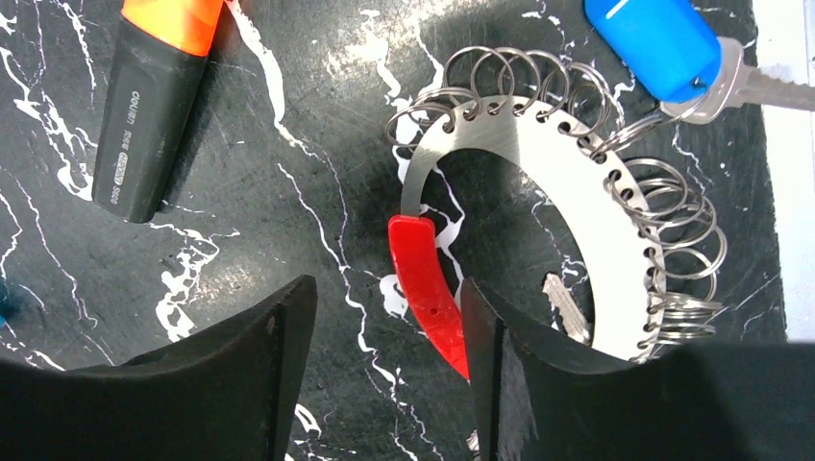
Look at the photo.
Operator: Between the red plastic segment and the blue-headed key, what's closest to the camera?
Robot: the blue-headed key
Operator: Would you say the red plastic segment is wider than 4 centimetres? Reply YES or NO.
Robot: NO
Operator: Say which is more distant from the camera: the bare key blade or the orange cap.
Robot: the bare key blade
